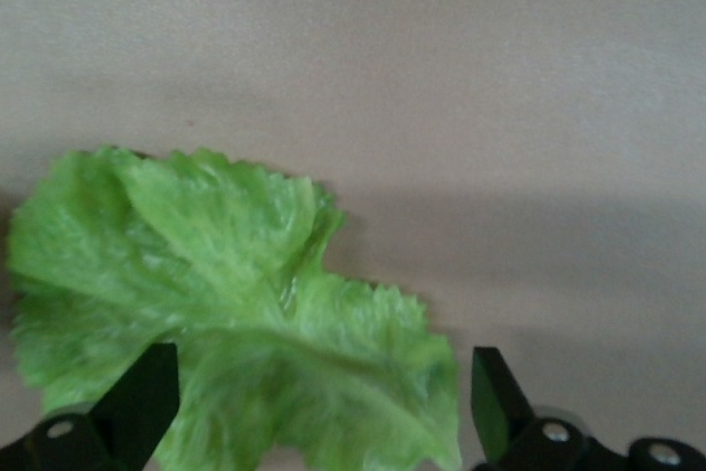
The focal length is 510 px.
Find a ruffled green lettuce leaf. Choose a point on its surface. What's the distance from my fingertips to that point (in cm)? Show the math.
Where the fingertips would meet: pixel (328, 358), depth: about 16.4 cm
Ruffled green lettuce leaf: pixel (229, 309), depth: about 16.4 cm
Ahead = object depth - fingertip depth = 16.4 - 16.4 = 0.0 cm
Right of the fingertips: about -3.2 cm
Down from the fingertips: about -1.6 cm
Total distance = sqrt(ahead^2 + right^2 + down^2) = sqrt(0.0^2 + (-3.2)^2 + (-1.6)^2) = 3.6 cm
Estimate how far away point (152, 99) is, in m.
0.169
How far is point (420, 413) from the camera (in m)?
0.171
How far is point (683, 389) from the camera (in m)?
0.181
